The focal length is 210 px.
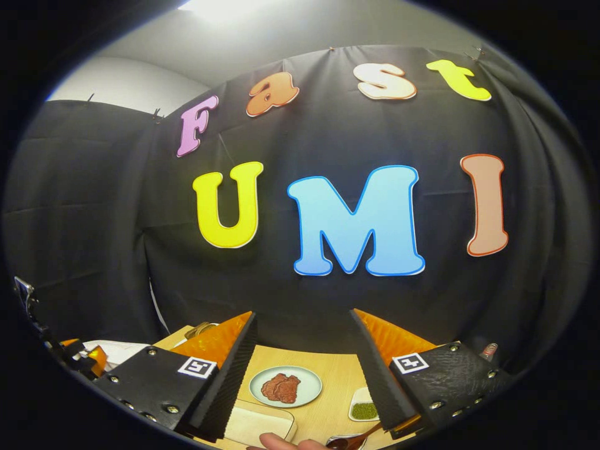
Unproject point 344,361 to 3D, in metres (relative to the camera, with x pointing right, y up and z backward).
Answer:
(0.138, -0.472, -0.466)

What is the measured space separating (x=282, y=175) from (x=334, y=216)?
20.1 cm

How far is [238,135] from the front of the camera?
60.7 cm

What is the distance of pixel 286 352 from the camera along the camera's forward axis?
0.550m

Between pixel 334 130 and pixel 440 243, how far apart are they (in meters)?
0.431

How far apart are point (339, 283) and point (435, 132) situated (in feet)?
1.725

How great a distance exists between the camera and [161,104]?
0.945 m

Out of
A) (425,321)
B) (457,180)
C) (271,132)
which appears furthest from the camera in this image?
(271,132)

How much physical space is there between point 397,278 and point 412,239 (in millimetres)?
113

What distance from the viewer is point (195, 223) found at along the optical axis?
2.099 ft

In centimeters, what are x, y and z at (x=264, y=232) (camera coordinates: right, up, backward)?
(-10.3, -2.3, -56.4)

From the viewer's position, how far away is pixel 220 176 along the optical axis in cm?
61.5

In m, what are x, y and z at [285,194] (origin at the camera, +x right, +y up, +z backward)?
(-0.040, 0.096, -0.541)

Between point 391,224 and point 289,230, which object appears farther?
point 289,230

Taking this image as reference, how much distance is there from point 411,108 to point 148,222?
1140 mm

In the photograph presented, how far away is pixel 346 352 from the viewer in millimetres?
494

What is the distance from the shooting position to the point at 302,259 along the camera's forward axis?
0.520 meters

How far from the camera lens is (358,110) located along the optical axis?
46.5 cm

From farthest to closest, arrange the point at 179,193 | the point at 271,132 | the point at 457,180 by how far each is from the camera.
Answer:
the point at 179,193
the point at 271,132
the point at 457,180

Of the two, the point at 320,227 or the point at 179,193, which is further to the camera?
the point at 179,193

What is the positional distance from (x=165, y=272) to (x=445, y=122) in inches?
46.56

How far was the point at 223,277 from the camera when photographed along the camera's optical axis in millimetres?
620

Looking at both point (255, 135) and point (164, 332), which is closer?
point (255, 135)
